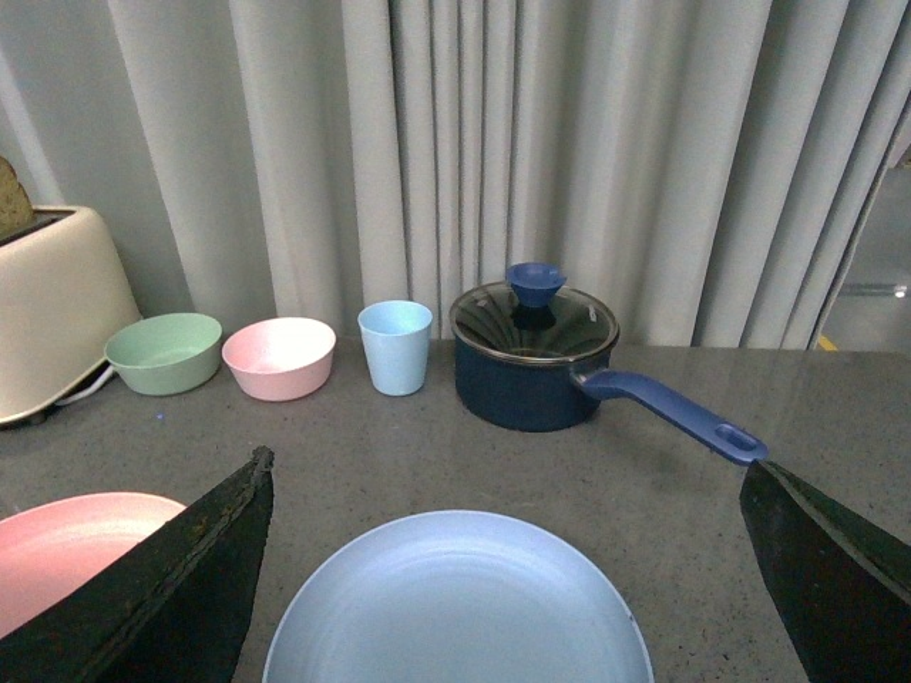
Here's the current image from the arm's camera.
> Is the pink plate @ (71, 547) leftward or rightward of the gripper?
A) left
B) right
A
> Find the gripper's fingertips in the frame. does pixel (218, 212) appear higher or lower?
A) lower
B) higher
B
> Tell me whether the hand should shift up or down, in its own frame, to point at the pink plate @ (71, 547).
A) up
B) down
B
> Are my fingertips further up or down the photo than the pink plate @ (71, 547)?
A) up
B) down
A
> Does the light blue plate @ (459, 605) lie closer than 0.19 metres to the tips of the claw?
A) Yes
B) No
B
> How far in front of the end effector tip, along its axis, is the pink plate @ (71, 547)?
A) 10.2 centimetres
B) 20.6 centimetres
B
